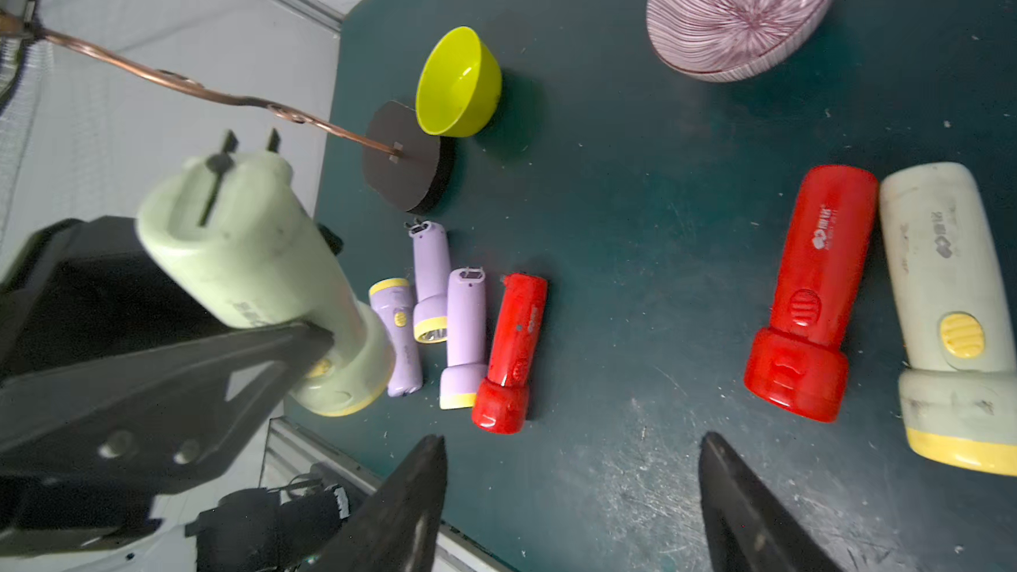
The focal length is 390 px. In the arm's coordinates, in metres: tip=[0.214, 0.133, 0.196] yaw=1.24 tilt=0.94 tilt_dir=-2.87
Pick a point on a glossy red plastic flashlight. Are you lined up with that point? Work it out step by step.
Glossy red plastic flashlight: pixel (795, 375)
Spot straight below the gripper: (752, 393)
Offset right in the picture ≈ 0.032 m
Offset up in the picture ≈ 0.013 m
Picture right, in the arm's axes = (cos(yaw), sin(yaw)) = (cos(1.24), sin(1.24)) = (0.325, 0.946)
Picture up, in the arm's axes = (-sin(yaw), cos(yaw)) = (-0.946, 0.325)
Move = offset right · picture right + offset up · picture up = 0.032 · (0.325, 0.946) + 0.013 · (-0.946, 0.325) = (-0.002, 0.034) m
Target = tip + move = (0.214, 0.133) + (-0.002, 0.034) = (0.212, 0.167) m
Distance to move = √((-0.002)² + 0.034²) = 0.034 m
Lined up (within 0.02 m)? 0.034 ≥ 0.02, so no
